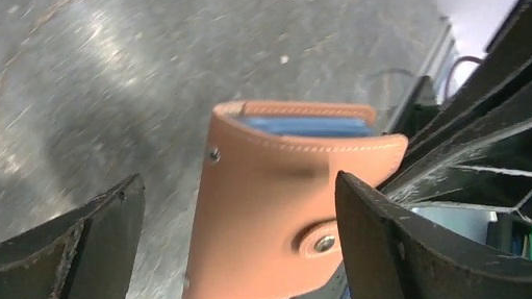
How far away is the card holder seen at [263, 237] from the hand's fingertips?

2.7 centimeters.

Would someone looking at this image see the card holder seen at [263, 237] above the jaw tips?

No.

